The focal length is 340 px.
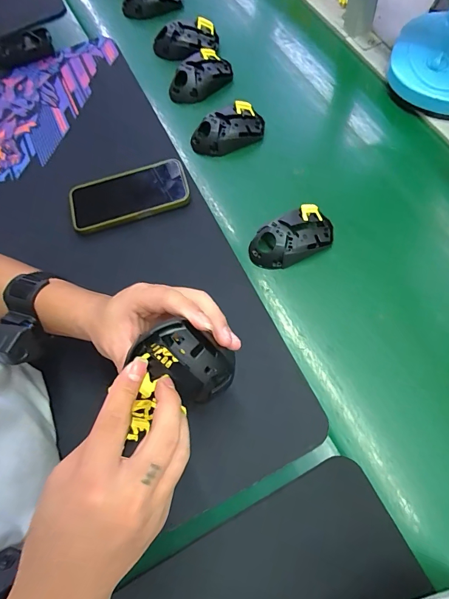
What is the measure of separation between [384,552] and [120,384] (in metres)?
0.321

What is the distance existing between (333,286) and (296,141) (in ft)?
0.907

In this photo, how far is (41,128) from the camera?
61.5cm

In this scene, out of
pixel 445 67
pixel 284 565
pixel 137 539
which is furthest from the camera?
pixel 445 67

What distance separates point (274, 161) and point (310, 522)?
0.594 m

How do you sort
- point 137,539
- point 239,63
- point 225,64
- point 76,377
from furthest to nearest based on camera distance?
point 239,63 → point 225,64 → point 76,377 → point 137,539

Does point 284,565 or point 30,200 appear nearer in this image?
point 284,565

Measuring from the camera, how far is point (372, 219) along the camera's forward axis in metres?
0.542

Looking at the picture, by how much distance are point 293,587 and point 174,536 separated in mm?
132

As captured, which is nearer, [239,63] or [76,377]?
[76,377]

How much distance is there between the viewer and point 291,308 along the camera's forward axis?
23.49 inches

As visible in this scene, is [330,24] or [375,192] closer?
[375,192]

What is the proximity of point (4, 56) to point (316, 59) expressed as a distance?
551mm

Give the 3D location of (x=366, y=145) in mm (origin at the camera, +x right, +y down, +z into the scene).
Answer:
(239, -251, 556)

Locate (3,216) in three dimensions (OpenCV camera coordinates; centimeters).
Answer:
(-32.8, -12.1, 57.0)

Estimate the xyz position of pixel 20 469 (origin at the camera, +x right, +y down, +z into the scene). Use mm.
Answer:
(-176, 152, 314)

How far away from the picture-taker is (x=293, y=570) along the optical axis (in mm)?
334

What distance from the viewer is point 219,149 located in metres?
0.541

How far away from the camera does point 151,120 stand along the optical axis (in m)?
0.579

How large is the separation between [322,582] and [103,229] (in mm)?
512

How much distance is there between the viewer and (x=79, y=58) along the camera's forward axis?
0.663 metres

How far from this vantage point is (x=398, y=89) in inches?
20.94

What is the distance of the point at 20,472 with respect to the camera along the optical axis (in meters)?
0.312
